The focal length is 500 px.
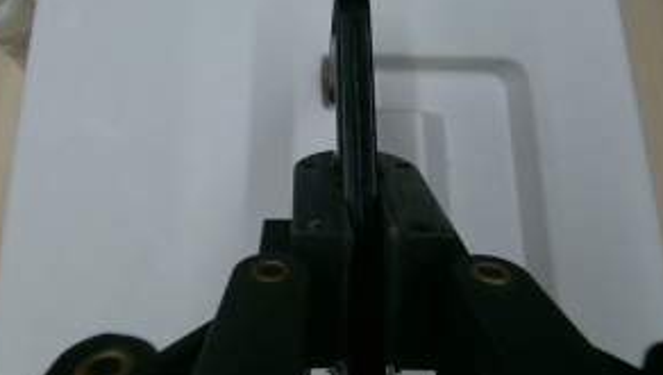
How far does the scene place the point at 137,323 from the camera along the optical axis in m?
0.121

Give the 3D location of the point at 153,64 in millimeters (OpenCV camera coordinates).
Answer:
(-55, -38, 147)

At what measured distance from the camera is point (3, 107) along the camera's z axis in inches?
10.49

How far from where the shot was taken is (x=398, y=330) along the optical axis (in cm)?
7.9

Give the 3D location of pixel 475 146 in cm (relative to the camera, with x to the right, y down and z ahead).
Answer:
(4.6, -1.3, 16.1)

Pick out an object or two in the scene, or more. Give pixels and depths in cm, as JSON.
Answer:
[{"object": "lid", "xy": [164, 135], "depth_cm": 14.3}, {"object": "thin handle", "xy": [355, 67], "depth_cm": 9.2}]

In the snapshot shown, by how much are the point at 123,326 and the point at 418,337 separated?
0.261 feet

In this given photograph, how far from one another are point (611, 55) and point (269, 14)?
11.4cm

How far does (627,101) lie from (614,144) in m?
0.016

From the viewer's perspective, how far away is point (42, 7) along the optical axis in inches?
5.77

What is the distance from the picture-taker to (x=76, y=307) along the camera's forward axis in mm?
129

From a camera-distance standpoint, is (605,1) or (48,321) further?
(605,1)

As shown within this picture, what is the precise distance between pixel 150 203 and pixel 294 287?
0.086m

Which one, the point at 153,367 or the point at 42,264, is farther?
the point at 42,264

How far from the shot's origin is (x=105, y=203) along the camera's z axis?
0.138 metres

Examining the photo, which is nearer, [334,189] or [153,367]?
[153,367]

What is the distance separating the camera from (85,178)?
0.456 ft

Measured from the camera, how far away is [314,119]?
14.4 cm
